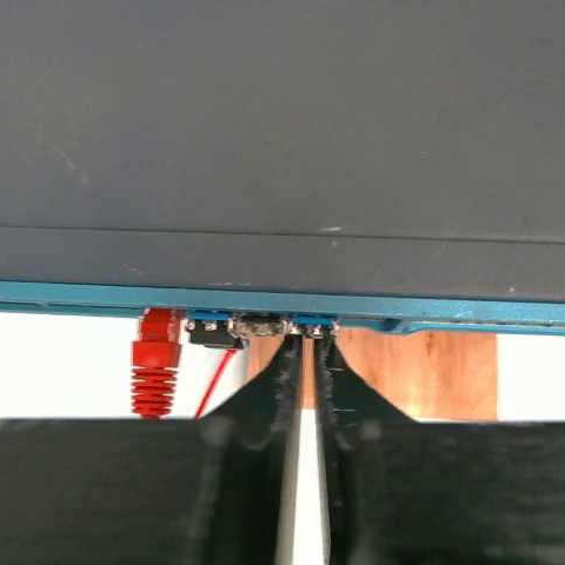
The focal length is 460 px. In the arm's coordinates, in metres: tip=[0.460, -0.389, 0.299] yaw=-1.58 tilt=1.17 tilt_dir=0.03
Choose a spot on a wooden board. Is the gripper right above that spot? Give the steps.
Wooden board: at (432, 373)
Going straight down, the gripper lands at: (306, 340)
Gap right in the image ≈ 0.082 m
Gap up in the image ≈ 0.016 m (measured in the arm's xy plane; from this camera angle, the point appears below the landing spot)
Image right, in the arm's axes = (cos(yaw), sin(yaw)) = (cos(-1.58), sin(-1.58)) = (-0.009, -1.000)
Image up, in the arm's axes = (-sin(yaw), cos(yaw)) = (1.000, -0.009)
Move = gap right × image right + gap up × image up = 0.082 × (-0.009, -1.000) + 0.016 × (1.000, -0.009) = (0.015, -0.082) m
Goal = tip + move = (0.460, -0.389) + (0.015, -0.082) = (0.475, -0.471) m
Distance to move = √(0.015² + (-0.082)²) = 0.083 m
Lined up (within 0.02 m)? 0.083 ≥ 0.02, so no
